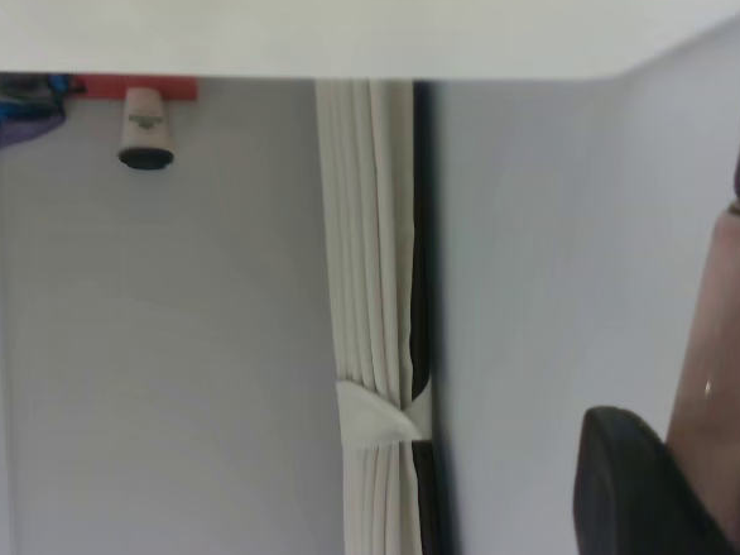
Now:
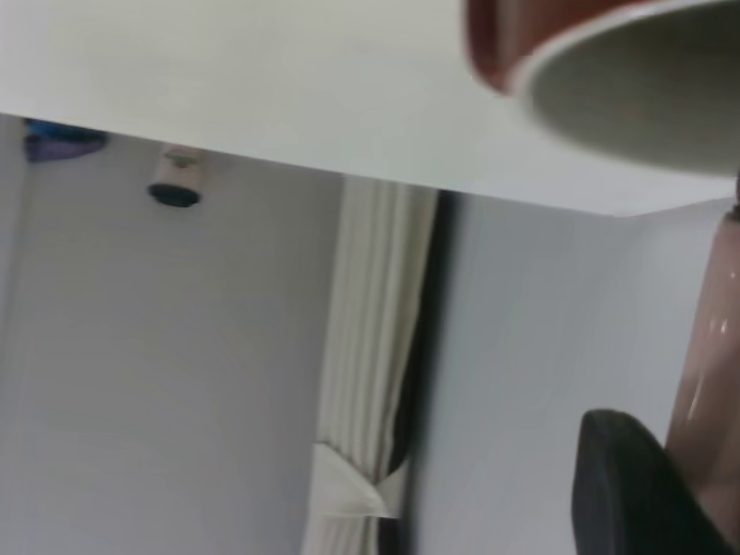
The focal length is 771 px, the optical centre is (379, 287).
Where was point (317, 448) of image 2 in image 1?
[340, 385]
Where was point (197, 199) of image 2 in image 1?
[171, 158]
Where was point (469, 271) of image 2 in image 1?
[461, 178]
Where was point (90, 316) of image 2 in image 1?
[86, 296]
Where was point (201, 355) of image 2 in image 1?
[205, 316]
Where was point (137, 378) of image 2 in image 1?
[145, 349]
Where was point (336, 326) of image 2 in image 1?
[336, 261]
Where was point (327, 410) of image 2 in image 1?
[341, 346]
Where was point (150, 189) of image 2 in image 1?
[121, 155]
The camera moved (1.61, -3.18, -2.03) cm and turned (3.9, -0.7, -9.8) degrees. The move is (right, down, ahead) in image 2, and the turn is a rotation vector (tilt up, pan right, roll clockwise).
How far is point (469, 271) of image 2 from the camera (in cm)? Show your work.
Same point in image 1: (461, 178)
Lens distortion: small
With the camera's turn undone = (461, 178) rotated by (-3.9, 0.7, 9.8) degrees = (483, 247)
Parallax in y = 247 − 271 = -24 px
Pixels from centre = 247 − 287 = -40 px
Depth = (focal length × move down − pixels from centre × move ahead) / parallax = (771 × (-3.18) − (-40) × (-2.03)) / (-24) = (-2451.78 − 81.2) / (-24) = -2532.98 / (-24) = 105.5 cm
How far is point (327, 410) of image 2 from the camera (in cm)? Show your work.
Same point in image 1: (341, 346)
Lens distortion: small
With the camera's turn undone = (341, 346) rotated by (-3.9, 0.7, 9.8) degrees = (336, 392)
Parallax in y = 392 − 410 = -18 px
Pixels from centre = 392 − 287 = 105 px
Depth = (focal length × move down − pixels from centre × move ahead) / parallax = (771 × (-3.18) − 105 × (-2.03)) / (-18) = (-2451.78 − (-213.15)) / (-18) = -2238.63 / (-18) = 124.4 cm
